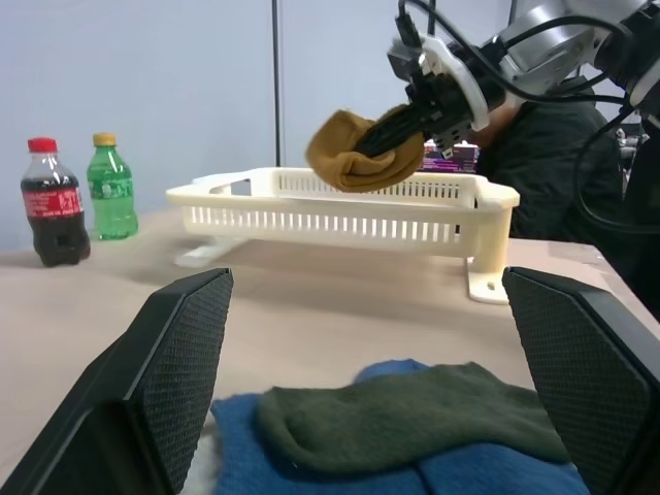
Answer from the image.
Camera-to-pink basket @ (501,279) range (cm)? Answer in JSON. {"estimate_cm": null}
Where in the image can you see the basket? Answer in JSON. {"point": [341, 212]}
